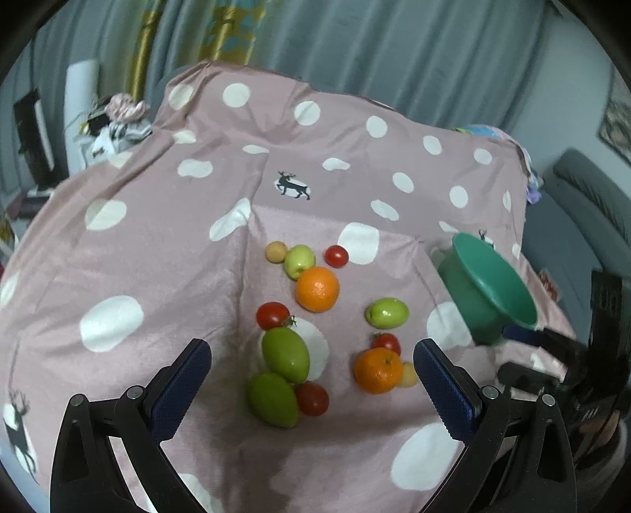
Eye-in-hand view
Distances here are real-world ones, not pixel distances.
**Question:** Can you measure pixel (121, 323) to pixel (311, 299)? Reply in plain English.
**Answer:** I'd say 18.6 cm.

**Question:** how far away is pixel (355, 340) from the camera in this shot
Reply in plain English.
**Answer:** Close to 24.5 cm.

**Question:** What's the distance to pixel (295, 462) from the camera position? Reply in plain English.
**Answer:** Depth: 12.3 cm.

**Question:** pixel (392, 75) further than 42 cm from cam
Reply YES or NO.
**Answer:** YES

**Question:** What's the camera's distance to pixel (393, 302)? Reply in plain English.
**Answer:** Depth: 25.5 cm.

